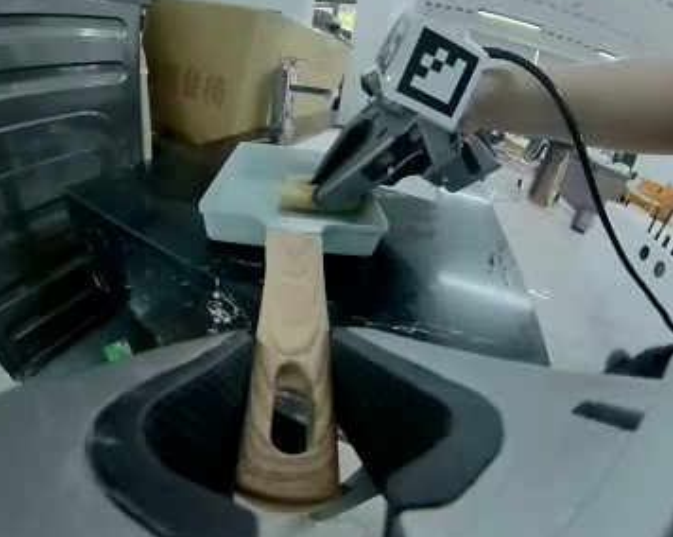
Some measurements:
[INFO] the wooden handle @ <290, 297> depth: 13.5 centimetres
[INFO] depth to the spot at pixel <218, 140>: 46.2 centimetres
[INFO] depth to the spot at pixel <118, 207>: 24.4 centimetres
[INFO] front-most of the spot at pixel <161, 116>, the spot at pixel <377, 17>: The spot at pixel <161, 116>
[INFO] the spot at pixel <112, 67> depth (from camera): 37.6 centimetres
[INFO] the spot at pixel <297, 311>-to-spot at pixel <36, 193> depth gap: 22.6 centimetres
